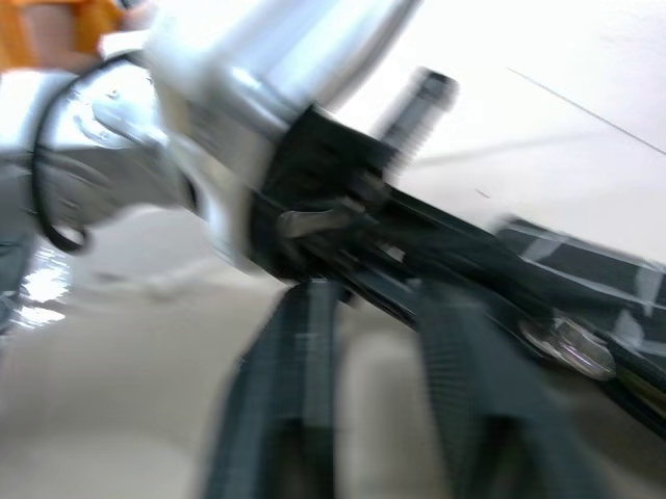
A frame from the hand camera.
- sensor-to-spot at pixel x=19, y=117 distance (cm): 16
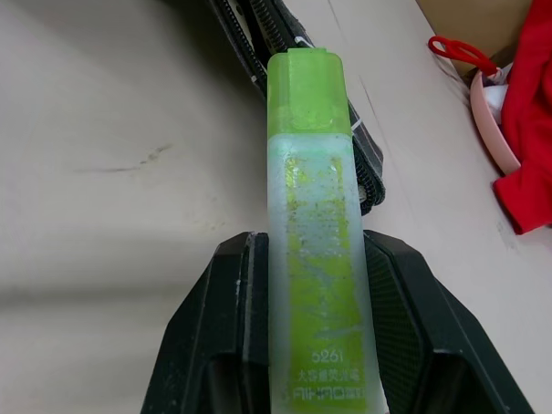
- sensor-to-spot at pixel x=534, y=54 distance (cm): 39
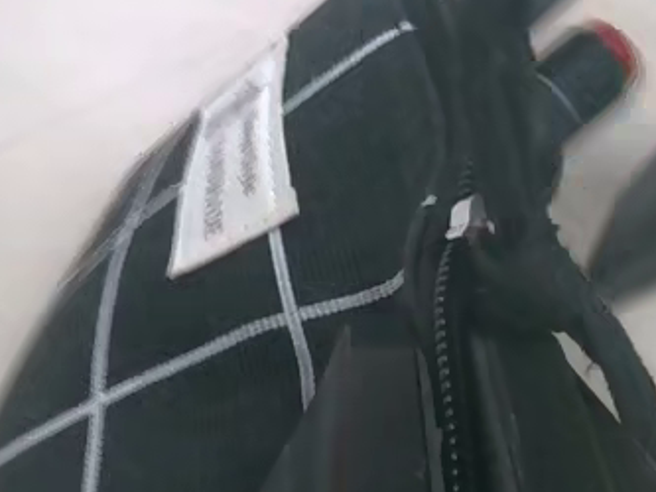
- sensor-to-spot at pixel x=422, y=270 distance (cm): 9
